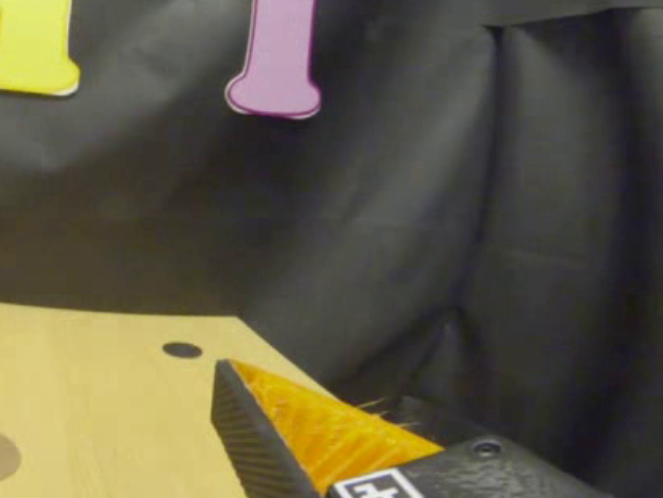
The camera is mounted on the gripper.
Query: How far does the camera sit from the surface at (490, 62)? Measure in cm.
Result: about 85.5 centimetres
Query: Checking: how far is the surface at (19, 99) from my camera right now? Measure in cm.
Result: about 56.6 centimetres
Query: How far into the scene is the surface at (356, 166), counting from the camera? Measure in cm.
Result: about 82.3 centimetres
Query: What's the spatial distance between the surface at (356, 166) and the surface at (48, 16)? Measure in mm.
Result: about 544 millimetres
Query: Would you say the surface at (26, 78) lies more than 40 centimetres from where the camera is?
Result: yes
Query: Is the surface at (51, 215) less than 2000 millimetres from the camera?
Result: yes
